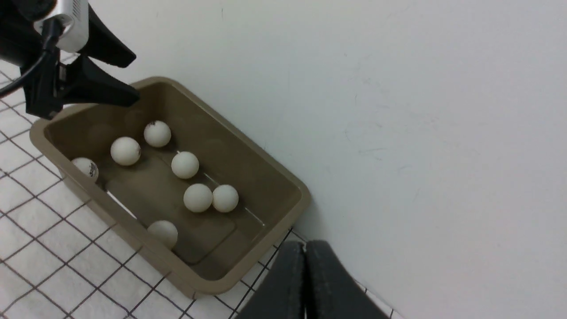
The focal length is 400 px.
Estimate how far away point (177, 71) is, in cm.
61.2
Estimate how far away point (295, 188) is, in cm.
57.5
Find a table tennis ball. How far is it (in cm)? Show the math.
Pixel: (197, 196)
Opposite edges: (183, 198), (212, 198)
Size in pixels = 212 − 183 = 29 px
True size ≈ 4.0 cm
Depth = focal length × true size ÷ size in pixels = 400 × 4.0 ÷ 29 = 55.2 cm
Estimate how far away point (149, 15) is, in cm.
59.0
